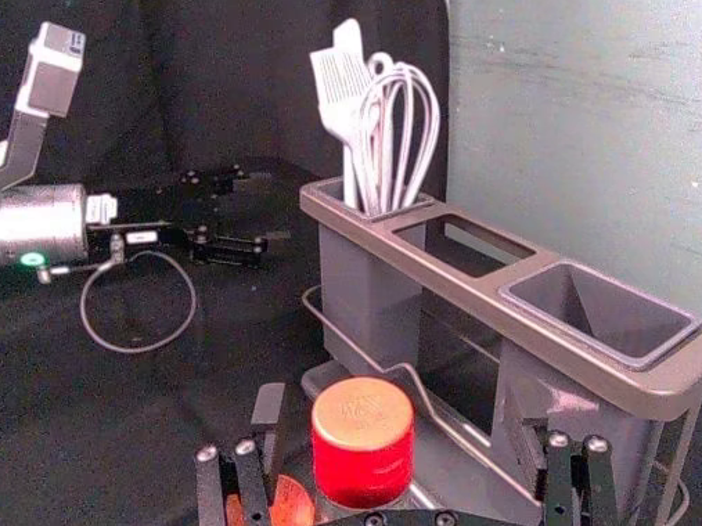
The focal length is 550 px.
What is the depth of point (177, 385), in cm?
41.1
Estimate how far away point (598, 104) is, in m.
0.78
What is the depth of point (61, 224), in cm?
38.4
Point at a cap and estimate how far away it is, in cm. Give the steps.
Position in the image: (360, 438)
Endpoints: (312, 442), (413, 442)
Size in the image = 413 − 312 = 101 px
True size ≈ 2.8 cm
Depth = focal length × true size ÷ size in the image = 550 × 2.8 ÷ 101 = 15.2 cm
